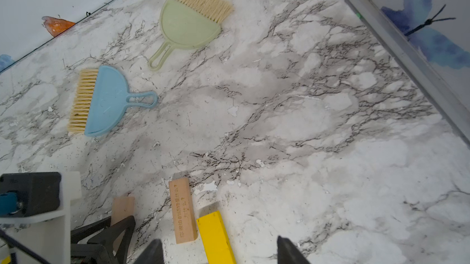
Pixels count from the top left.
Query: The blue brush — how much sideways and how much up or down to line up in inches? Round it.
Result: 8 inches left / 0 inches up
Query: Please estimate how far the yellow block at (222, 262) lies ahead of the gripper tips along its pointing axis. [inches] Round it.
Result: 3 inches
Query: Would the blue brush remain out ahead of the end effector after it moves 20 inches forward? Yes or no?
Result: no
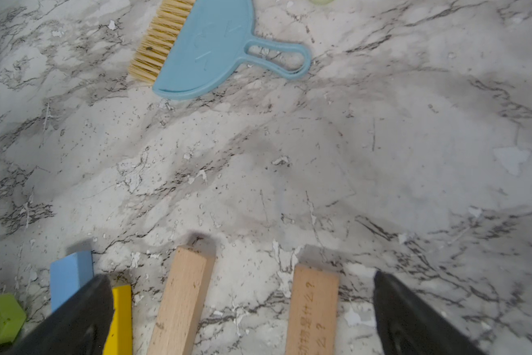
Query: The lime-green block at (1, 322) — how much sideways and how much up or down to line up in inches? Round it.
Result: 7 inches left / 5 inches down
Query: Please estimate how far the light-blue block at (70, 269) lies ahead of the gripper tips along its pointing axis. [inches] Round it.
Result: 3 inches
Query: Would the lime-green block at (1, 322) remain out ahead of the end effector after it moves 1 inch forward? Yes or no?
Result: yes
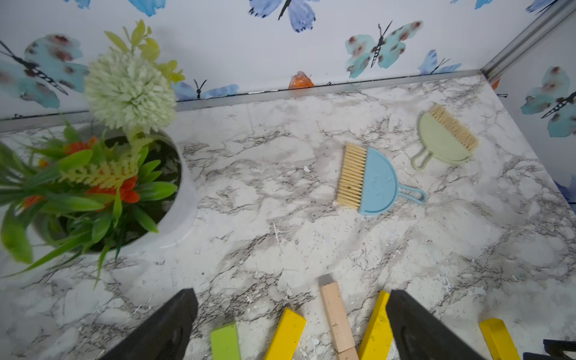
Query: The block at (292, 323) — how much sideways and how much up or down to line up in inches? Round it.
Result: 0 inches right / 7 inches down
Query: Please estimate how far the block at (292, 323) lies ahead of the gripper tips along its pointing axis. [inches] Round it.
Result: 4 inches
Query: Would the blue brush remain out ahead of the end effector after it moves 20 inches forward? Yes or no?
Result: no
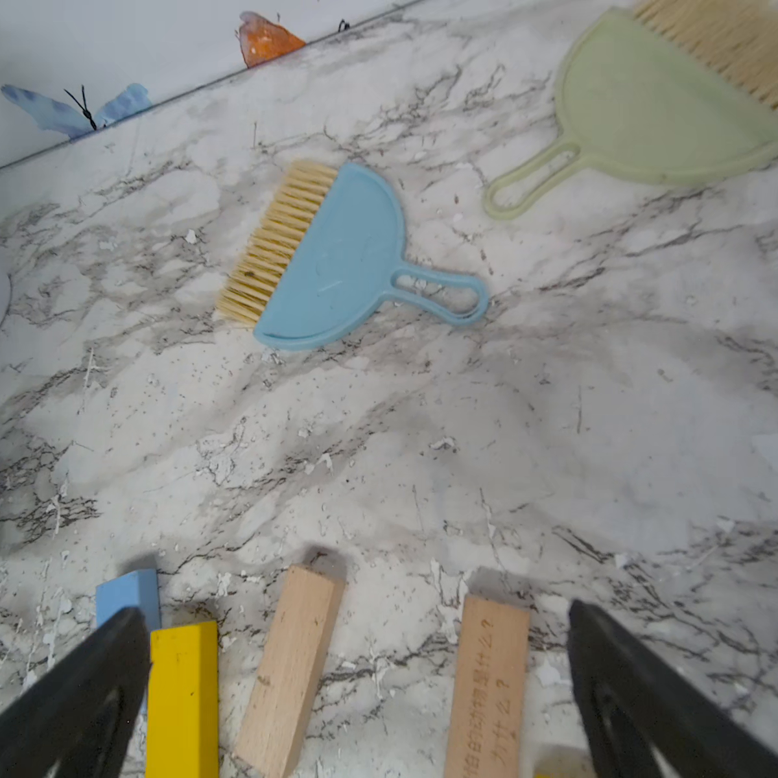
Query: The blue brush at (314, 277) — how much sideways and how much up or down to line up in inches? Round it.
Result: 1 inch left / 1 inch up
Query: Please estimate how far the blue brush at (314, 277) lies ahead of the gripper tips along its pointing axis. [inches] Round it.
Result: 8 inches
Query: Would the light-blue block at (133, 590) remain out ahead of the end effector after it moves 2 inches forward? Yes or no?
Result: yes
